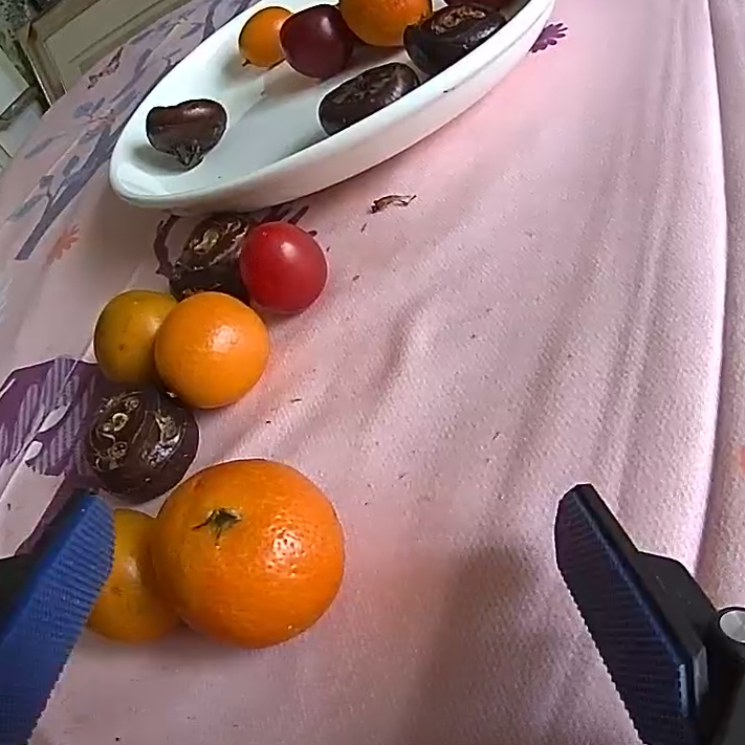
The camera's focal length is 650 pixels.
If x were measured rightward from the left edge, which of the large orange located at x=247, y=551 and the image centre would have the higher x, the centre or the object?
=> The centre
Would pulling the large orange located at x=247, y=551 to the left bring it closer to the centre of the photo?
=> No
